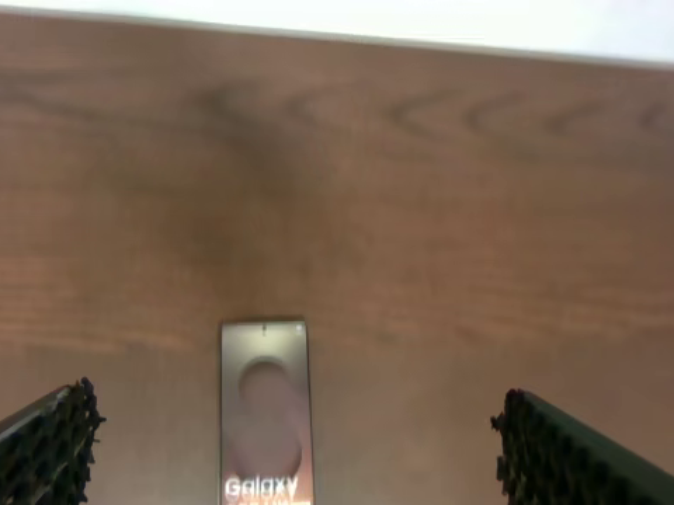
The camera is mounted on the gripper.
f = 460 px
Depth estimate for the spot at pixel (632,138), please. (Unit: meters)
roughly 0.585 m
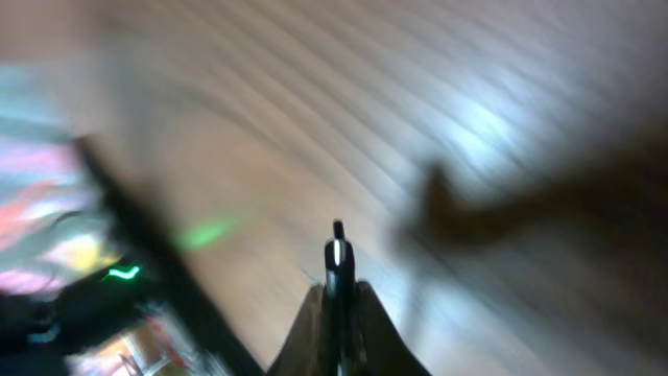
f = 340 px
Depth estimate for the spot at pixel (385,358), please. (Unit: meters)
roughly 0.060 m
